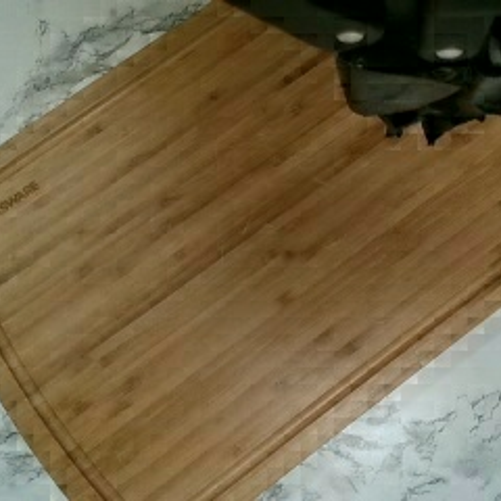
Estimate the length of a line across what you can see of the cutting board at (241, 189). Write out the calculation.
Real size ~ 29.3 cm
Endpoints: (144, 49), (383, 394)
Size in pixels = sqrt((383 - 144)**2 + (394 - 49)**2) = 420 px
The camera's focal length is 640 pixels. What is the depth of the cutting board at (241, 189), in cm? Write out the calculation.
Depth = focal length * real size / size in pixels = 640 * 29.3 / 420 = 44.6 cm
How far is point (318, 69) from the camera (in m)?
0.46
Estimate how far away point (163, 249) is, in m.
0.43
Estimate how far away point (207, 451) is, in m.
0.40
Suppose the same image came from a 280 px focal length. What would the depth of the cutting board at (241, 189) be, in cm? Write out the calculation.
Depth = focal length * real size / size in pixels = 280 * 29.3 / 420 = 19.5 cm
